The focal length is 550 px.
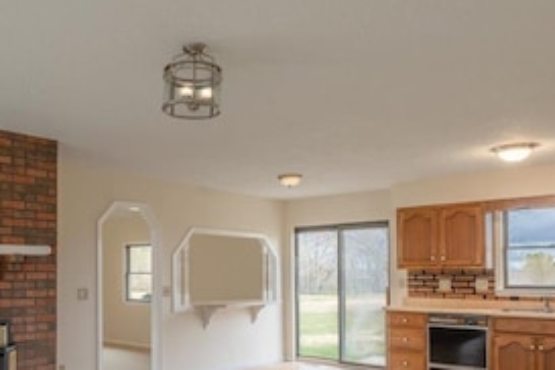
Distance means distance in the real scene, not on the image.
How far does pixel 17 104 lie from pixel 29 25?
4.22 ft

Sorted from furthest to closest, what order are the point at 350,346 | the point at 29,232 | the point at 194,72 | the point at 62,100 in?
the point at 350,346 > the point at 29,232 > the point at 62,100 > the point at 194,72

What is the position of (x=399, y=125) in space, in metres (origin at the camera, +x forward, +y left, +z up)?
(4.79, -0.90, 0.43)

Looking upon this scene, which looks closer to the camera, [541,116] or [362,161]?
[541,116]

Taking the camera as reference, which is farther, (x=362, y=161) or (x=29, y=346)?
(x=362, y=161)

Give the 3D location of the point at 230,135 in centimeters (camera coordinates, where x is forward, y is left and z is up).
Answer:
(476, 44, 40)

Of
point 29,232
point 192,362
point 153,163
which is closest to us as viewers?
point 29,232

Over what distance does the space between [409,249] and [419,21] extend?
493 centimetres

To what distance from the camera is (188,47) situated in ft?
9.63

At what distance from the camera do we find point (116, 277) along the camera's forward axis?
994 centimetres

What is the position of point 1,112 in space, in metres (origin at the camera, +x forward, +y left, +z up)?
(3.83, 2.04, 0.54)

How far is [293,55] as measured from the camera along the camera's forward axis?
3.20 meters

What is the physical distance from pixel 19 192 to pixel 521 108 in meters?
3.88

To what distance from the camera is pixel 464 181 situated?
7.28m

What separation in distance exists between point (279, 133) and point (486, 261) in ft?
11.5

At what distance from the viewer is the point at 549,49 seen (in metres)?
3.42

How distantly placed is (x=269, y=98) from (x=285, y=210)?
17.0 ft

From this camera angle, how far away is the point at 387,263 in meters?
8.05

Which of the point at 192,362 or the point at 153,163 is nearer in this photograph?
the point at 153,163

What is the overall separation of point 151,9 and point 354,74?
1.42 metres

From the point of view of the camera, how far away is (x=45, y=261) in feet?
14.7

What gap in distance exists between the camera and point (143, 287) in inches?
380

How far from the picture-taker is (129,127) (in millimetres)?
4392
